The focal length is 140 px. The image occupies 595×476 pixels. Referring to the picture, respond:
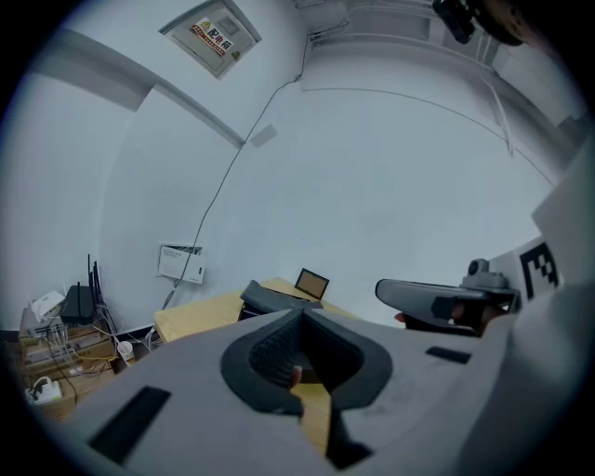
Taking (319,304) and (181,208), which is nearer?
(319,304)

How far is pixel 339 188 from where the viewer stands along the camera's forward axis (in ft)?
2.25

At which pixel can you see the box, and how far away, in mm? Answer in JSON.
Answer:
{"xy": [268, 298], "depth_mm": 363}

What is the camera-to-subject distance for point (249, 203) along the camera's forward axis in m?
0.88

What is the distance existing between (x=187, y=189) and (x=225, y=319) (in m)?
0.76

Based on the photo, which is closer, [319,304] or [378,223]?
[319,304]

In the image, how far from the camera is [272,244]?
0.79m

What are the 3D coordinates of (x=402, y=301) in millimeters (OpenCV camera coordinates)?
(100, 62, 111)

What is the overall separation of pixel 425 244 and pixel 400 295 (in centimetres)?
63.3

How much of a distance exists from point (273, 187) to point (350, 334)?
0.86 metres

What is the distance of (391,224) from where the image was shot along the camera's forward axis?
58.4 centimetres

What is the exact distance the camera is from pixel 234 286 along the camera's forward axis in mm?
873

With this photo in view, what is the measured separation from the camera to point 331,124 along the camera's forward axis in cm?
72.7

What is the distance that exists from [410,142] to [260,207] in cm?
95.1

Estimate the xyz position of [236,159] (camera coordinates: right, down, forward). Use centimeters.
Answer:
(-44.0, -55.6, 87.3)

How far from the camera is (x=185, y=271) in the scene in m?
0.72

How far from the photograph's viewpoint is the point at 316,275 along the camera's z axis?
2.251 ft

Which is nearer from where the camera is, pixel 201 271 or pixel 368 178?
pixel 368 178
